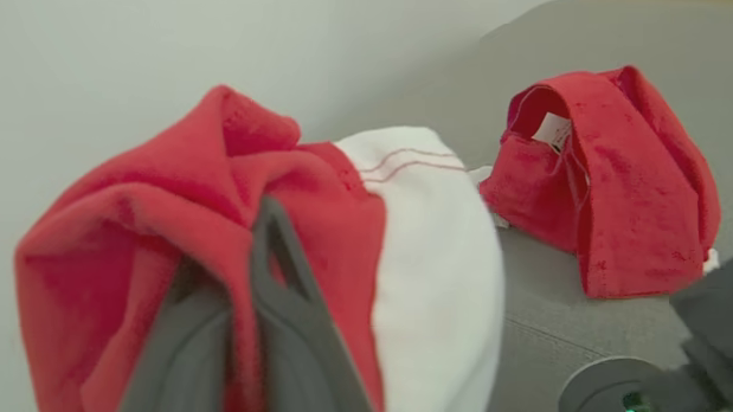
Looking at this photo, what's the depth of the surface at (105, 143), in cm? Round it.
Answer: 69 centimetres
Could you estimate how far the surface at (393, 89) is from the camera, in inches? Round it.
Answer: 49 inches
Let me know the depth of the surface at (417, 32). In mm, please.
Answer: 1245 millimetres
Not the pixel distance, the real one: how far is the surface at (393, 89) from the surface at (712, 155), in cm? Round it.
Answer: 65 centimetres
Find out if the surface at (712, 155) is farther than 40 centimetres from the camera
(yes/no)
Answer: yes
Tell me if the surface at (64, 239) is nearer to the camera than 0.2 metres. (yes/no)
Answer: yes
